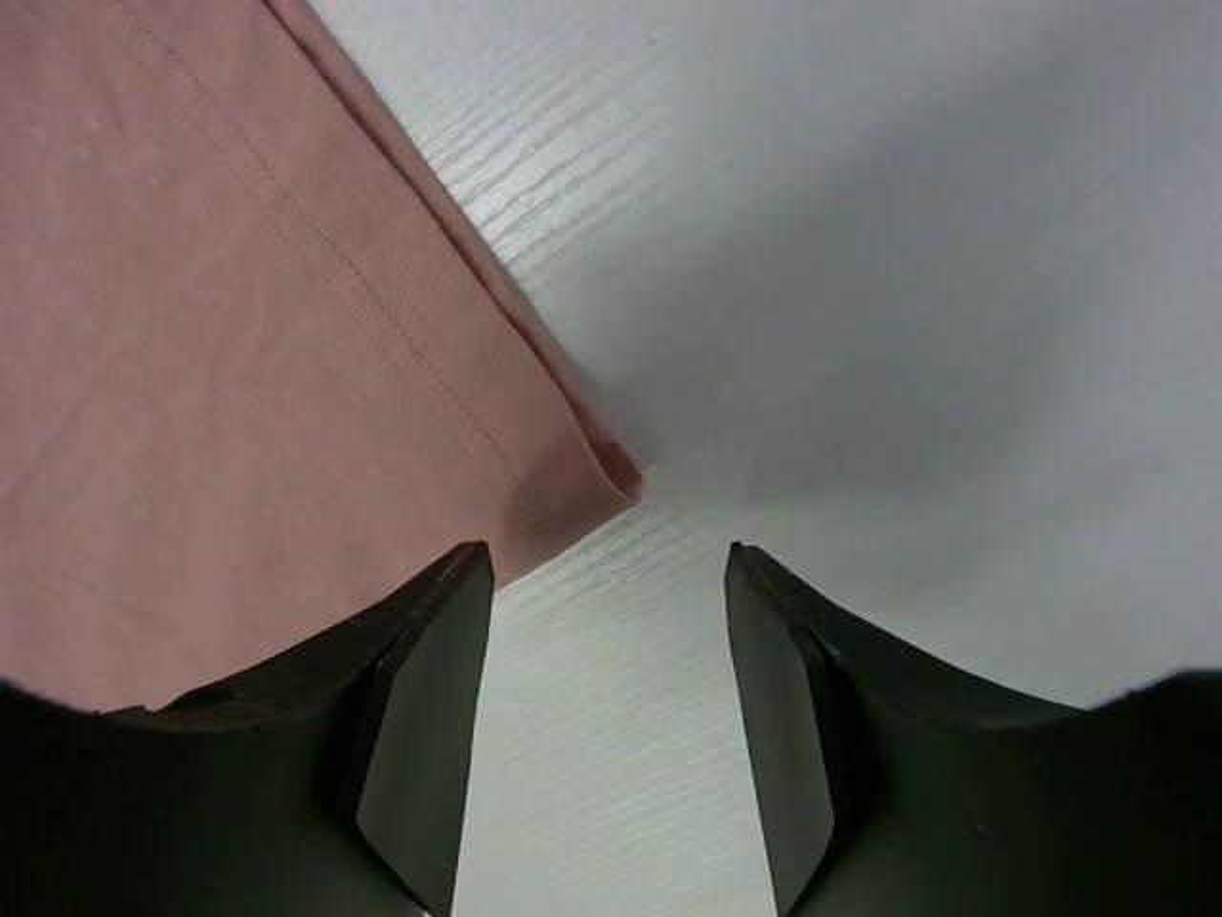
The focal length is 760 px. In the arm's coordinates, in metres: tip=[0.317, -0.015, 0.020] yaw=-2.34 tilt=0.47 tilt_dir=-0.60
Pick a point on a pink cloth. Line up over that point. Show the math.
Pink cloth: pixel (281, 386)
Where the gripper would land: (612, 518)
Gap right in the picture ≈ -0.071 m
Gap up in the picture ≈ 0.029 m
Picture right, in the arm's axes = (cos(yaw), sin(yaw)) = (cos(-2.34), sin(-2.34)) = (-0.696, -0.718)
Picture up, in the arm's axes = (-sin(yaw), cos(yaw)) = (0.718, -0.696)
Move = gap right × picture right + gap up × picture up = -0.071 × (-0.696, -0.718) + 0.029 × (0.718, -0.696) = (0.070, 0.031) m
Target = tip + move = (0.317, -0.015) + (0.070, 0.031) = (0.387, 0.016) m
Length of the move = √(0.070² + 0.031²) = 0.077 m
Lined up already (within 0.02 m)? 0.077 ≥ 0.02, so no
